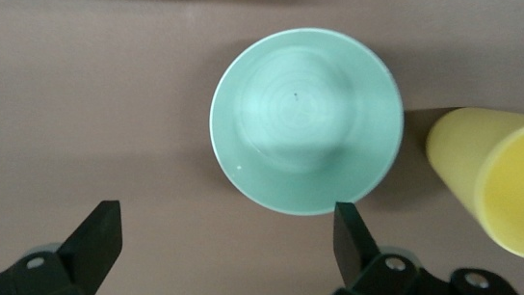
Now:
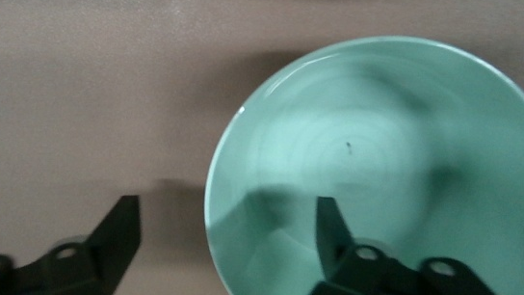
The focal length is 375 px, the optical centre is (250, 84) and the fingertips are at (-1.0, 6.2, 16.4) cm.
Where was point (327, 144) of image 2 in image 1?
[282, 94]
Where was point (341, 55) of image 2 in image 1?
[287, 39]
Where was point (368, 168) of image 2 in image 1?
[308, 108]
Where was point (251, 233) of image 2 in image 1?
[237, 147]
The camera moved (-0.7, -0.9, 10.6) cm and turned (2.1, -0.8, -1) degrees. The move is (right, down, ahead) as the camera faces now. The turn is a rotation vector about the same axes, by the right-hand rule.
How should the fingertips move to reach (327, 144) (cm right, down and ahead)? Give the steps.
Match in image 1: (282, 94)
Lens distortion: small
With the camera's turn undone = (282, 94) rotated by (-2.1, 0.8, 1) degrees = (287, 108)
Disparity in x = 287 - 327 = -40 px
Pixels from centre = 287 - 250 = 37 px
Depth = (focal length * move right - pixels from centre * move ahead) / disparity = (375 * (-0.7) - 37 * 10.6) / (-40) = (-262.5 - 392.2) / (-40) = -654.7 / (-40) = 16.4 cm
Right of the camera = (x - centre x) * depth / focal length = (327 - 250) * 16.4 / 375 = 3.4 cm
Down from the camera = (y - centre y) * depth / focal length = (144 - 84) * 16.4 / 375 = 2.6 cm
From the fingertips = (right, down, depth) - fingertips = (3.4, 2.6, 16.4) - (-1.0, 6.2, 16.4) = (4.4, -3.6, 0.0) cm
Would closing now pinch that exact spot? no
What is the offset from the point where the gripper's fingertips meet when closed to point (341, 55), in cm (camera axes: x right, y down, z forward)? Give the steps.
Match in image 1: (287, 39)
Lens distortion: small
With the camera's turn undone = (287, 39) rotated by (-2.1, 0.8, 1) degrees = (293, 54)
Disparity in x = 293 - 341 = -48 px
Pixels from centre = 293 - 250 = 43 px
Depth = (focal length * move right - pixels from centre * move ahead) / disparity = (375 * (-0.7) - 43 * 10.6) / (-48) = (-262.5 - 455.8) / (-48) = -718.3 / (-48) = 15.0 cm
Right of the camera = (x - centre x) * depth / focal length = (341 - 250) * 15.0 / 375 = 3.6 cm
Down from the camera = (y - centre y) * depth / focal length = (55 - 84) * 15.0 / 375 = -1.2 cm
From the fingertips = (right, down, depth) - fingertips = (3.6, -1.2, 15.0) - (-1.0, 6.2, 16.4) = (4.6, -7.4, -1.4) cm
Would closing now pinch that exact spot? no
